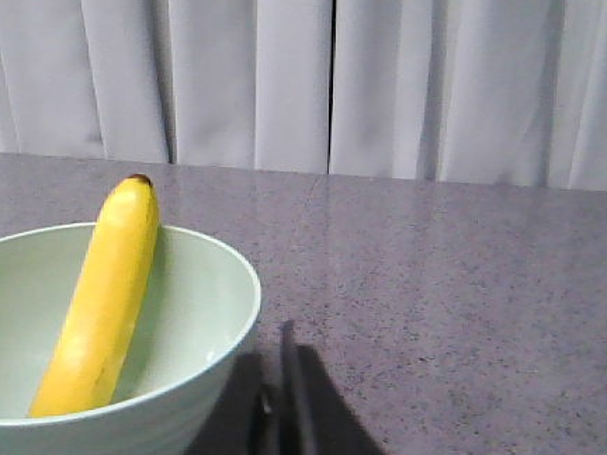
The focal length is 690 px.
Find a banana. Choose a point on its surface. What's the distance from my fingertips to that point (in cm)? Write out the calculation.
Where the fingertips would meet: pixel (281, 403), depth ~ 11.7 cm
Banana: pixel (79, 381), depth ~ 38.6 cm
Ahead = object depth - fingertip depth = 38.6 - 11.7 = 26.9 cm
Right of the fingertips ~ -10.6 cm
Down from the fingertips ~ 6.1 cm
Total distance = sqrt(ahead**2 + right**2 + down**2) = sqrt(26.9**2 + (-10.6)**2 + 6.1**2) = 29.5 cm
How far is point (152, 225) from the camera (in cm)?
43.2
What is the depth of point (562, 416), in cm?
42.3
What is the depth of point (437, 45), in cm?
75.1
